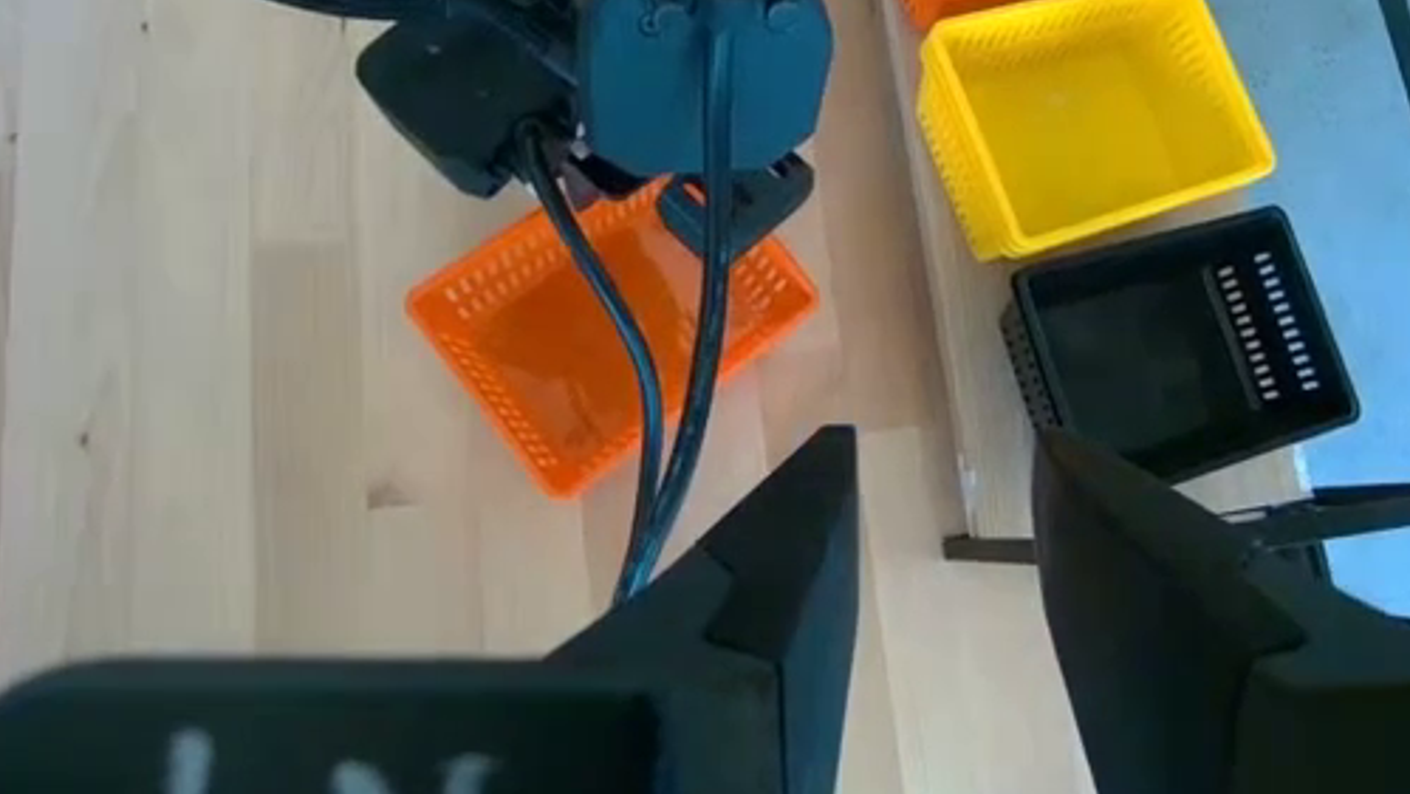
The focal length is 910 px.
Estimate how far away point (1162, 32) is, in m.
0.48
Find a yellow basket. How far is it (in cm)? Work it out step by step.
Location: (1089, 122)
Endpoints: (935, 155), (1227, 59)
Size in pixels = √((1227 − 935)² + (155 − 59)²) = 307 px
True size ≈ 15.8 cm
Distance from the camera = focal length × true size ÷ size in pixels = 910 × 15.8 ÷ 307 = 46.8 cm
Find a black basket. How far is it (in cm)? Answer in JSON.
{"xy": [1176, 363], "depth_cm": 49.1}
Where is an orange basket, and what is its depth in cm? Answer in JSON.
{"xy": [507, 312], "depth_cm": 45.6}
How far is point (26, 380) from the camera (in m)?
0.40
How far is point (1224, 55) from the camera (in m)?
0.46
